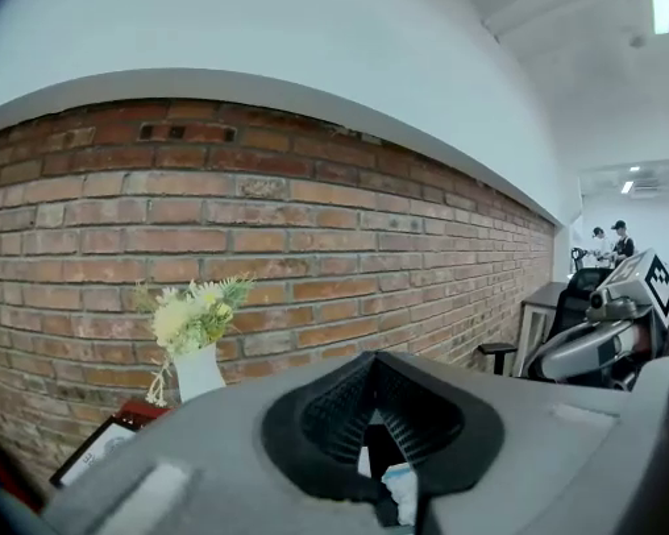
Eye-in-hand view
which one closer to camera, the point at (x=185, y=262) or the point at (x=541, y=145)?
The point at (x=185, y=262).
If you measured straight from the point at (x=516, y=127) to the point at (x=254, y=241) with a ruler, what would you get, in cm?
131.9 cm.
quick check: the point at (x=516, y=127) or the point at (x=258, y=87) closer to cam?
The point at (x=258, y=87).
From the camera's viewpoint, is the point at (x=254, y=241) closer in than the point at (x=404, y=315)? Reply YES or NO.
YES.
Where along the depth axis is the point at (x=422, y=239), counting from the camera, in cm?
61.1 cm.
